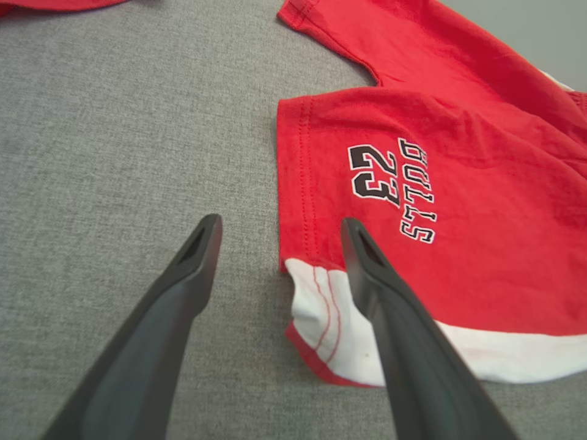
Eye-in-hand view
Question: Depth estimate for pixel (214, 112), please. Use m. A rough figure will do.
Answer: 0.15 metres.

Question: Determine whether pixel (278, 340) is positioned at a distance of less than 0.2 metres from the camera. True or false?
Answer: True.

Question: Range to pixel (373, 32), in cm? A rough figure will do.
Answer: 22 centimetres.

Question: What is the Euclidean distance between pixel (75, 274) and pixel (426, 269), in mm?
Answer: 146 millimetres.

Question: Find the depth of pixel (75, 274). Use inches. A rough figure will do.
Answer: 4 inches.

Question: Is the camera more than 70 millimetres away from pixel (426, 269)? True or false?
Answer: True.

